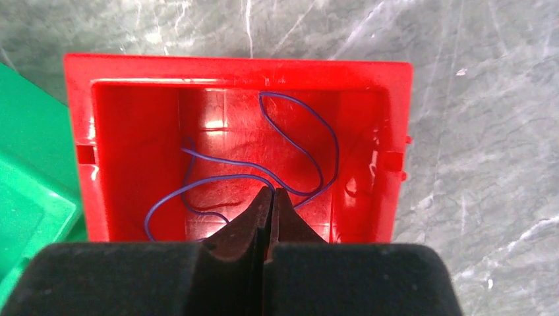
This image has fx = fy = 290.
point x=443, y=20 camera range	0.166 meters
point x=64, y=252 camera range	0.033 meters
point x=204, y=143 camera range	0.179 meters
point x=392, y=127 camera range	0.101 meters
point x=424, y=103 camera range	0.177 meters
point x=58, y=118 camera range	0.153 meters
